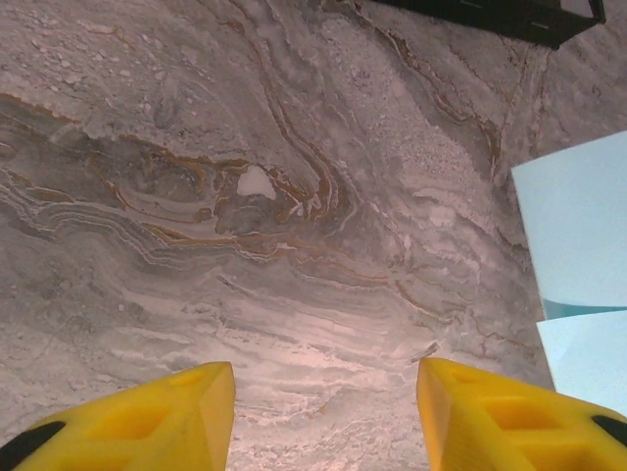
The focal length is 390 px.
[request] Find which of the spot at x=150, y=110 and the spot at x=498, y=216 lies farther from the camera.
[reply] spot at x=498, y=216
[request] Now find how far the spot at x=150, y=110 is from the spot at x=518, y=132. (Unit: centimeters) Roughly is fine. Number only.
[reply] 28
[request] What's the straight distance from the spot at x=17, y=31 over to the spot at x=498, y=216? (Unit: centimeters) Roughly is fine. Number only.
[reply] 31
[request] Estimate the camera's range to the spot at x=17, y=31. (Unit: centimeters) Roughly is fine. Number only.
[reply] 17
